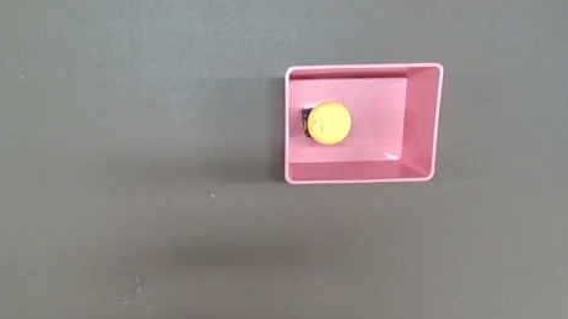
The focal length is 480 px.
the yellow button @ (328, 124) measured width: 4 cm.
